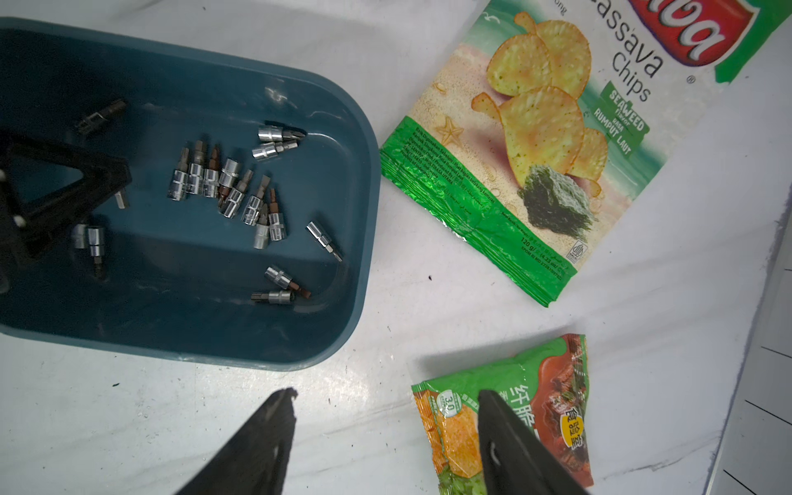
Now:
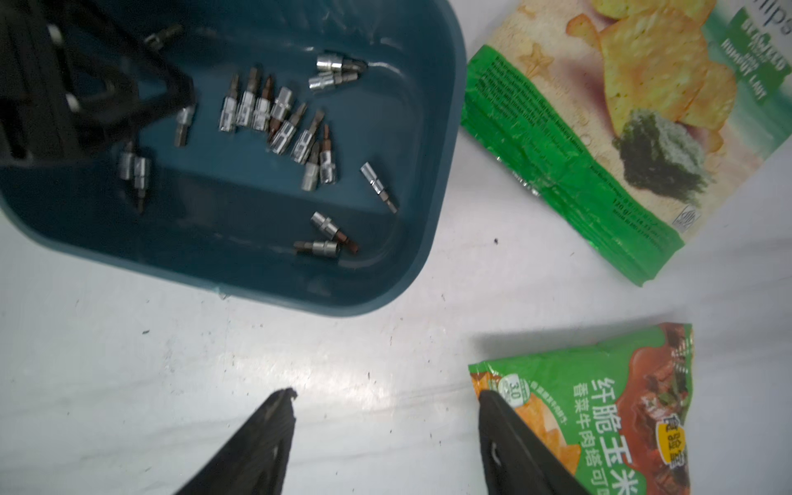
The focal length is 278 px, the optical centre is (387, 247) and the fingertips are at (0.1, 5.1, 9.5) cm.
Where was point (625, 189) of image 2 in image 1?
[530, 229]
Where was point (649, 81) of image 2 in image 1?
[541, 143]
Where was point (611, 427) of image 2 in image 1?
[527, 423]
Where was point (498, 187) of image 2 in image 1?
[428, 233]
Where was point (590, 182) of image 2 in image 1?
[502, 226]
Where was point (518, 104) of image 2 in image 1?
[437, 166]
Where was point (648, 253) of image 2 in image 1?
[550, 281]
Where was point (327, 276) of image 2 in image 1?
[285, 321]
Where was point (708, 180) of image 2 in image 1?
[592, 219]
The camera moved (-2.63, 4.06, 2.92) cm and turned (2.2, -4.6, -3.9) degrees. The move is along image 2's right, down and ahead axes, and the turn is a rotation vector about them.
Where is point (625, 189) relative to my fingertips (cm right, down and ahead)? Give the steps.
Same point in image 1: (530, 229)
Lens distortion: small
Corrected for the turn = (530, 229) rotated by (-2.2, 4.6, 3.9) degrees = (560, 250)
Shift in x = 560 - 625 = -65 px
Pixels from centre = 560 - 387 = 173 px
Depth = (focal length × move right - pixels from centre × move ahead) / shift = (278 × (-2.63) - 173 × 2.92) / (-65) = (-731.14 - 505.16) / (-65) = -1236.3 / (-65) = 19.0 cm
Right of the camera ≈ 16.3 cm
Down from the camera ≈ -3.7 cm
From the fingertips = (right, down, depth) - fingertips = (16.3, -3.7, 19.0) - (0.1, 5.1, 9.5) = (16.2, -8.8, 9.5) cm
Between the fingers? no
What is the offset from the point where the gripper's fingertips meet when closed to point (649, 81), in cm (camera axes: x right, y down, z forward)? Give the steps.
Same point in image 1: (541, 143)
Lens distortion: small
Corrected for the turn = (541, 143) rotated by (-2.2, 4.6, 3.9) degrees = (576, 162)
Shift in y = 162 - 81 = 81 px
Pixels from centre = 162 - 247 = -85 px
Depth = (focal length × move down - pixels from centre × move ahead) / shift = (278 × 4.06 - (-85) × 2.92) / 81 = (1128.68 - (-248.2)) / 81 = 1376.88 / 81 = 17.0 cm
Right of the camera ≈ 16.1 cm
Down from the camera ≈ -9.5 cm
From the fingertips = (right, down, depth) - fingertips = (16.1, -9.5, 17.0) - (0.1, 5.1, 9.5) = (16.0, -14.6, 7.5) cm
Between the fingers? no
